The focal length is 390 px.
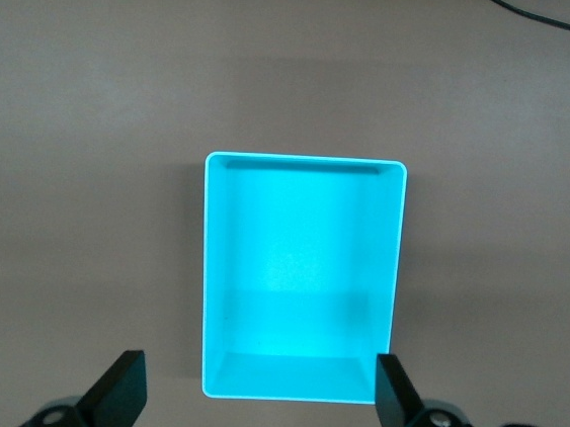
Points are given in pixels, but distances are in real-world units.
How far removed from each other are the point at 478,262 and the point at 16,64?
671 millimetres

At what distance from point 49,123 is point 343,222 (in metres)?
0.413

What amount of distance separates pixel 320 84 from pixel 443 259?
292 millimetres

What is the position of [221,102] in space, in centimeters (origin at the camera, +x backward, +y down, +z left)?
(-51.2, -14.4, 8.3)

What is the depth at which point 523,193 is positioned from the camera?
0.524 meters

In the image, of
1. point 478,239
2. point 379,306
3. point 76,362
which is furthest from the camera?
point 76,362

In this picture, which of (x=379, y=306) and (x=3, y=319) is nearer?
(x=379, y=306)

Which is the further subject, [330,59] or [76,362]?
[76,362]

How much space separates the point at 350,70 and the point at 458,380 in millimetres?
468

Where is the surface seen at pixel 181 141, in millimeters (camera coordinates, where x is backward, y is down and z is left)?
(-521, -96, 136)

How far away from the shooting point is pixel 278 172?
20.56 inches

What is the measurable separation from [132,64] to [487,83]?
46.0cm

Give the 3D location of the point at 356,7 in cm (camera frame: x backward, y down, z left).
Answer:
(-49.3, -26.0, -9.1)

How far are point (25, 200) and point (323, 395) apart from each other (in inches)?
18.65

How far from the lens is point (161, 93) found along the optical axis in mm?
511

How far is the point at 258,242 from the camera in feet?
1.766

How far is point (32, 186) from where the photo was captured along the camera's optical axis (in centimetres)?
53.2

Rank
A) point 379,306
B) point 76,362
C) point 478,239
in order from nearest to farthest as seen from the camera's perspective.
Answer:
point 379,306 < point 478,239 < point 76,362

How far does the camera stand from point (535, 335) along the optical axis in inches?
21.82

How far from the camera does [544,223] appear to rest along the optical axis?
530 mm

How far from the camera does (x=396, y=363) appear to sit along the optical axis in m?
0.135

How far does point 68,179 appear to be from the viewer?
53.0 centimetres

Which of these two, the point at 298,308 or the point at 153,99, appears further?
the point at 298,308
